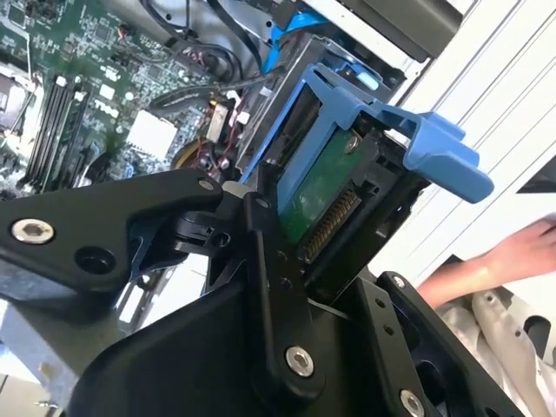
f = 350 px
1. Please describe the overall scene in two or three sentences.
The view looks down on the exposed interior of an electronic device, with circuit boards, cables and a blue plastic bracket visible. Black gripper parts fastened with metal screws occupy the foreground. A person's arm is partly visible at the right, beside a white ridged surface.
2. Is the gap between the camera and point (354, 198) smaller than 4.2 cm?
no
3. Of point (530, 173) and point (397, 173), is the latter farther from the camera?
no
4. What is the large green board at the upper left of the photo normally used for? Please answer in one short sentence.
It is normally used to hold and electrically connect the electronic components of a computer or similar device.
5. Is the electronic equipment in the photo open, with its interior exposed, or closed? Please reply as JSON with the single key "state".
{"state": "open"}
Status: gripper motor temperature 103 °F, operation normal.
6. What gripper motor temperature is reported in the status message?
103 °F
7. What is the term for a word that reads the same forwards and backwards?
Such a word is called a palindrome.
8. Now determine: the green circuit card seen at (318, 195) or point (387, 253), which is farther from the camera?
point (387, 253)
